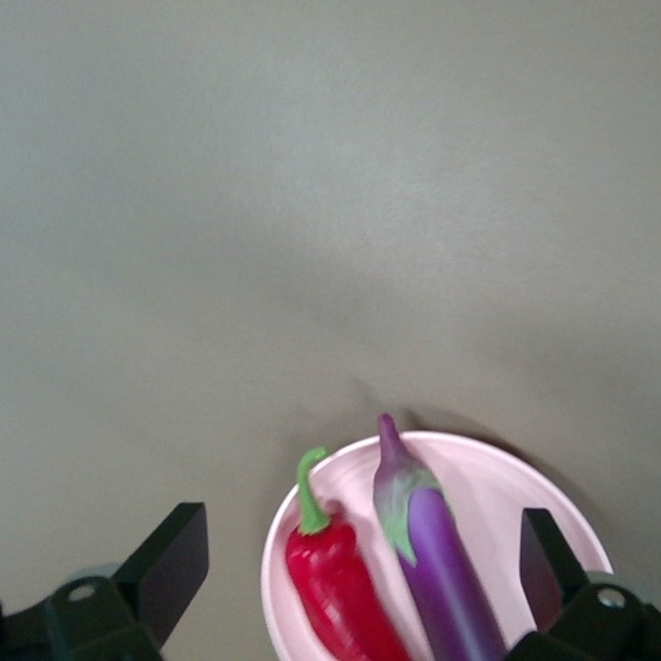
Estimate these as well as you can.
2.5 inches forward along the gripper axis — would that still leave it short of the pink plate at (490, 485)? (yes/no) -> Yes
quick check: the eggplant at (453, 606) left or right of the tool tip -> right
How should I move — left/right, up/down — so the gripper aims at the red chili pepper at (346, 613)? In inches, please. Number only. Use signs: + is right and down. -> (-0.7, +4.1)
In the gripper's own frame, what's the up/down move from the current aim to the eggplant? In inches, please. Number only. Positive means down. -> +3.3
would 7 inches of forward travel leave the gripper short of the eggplant
(yes/no) -> No
left or right to line up w/ the pink plate? -> right
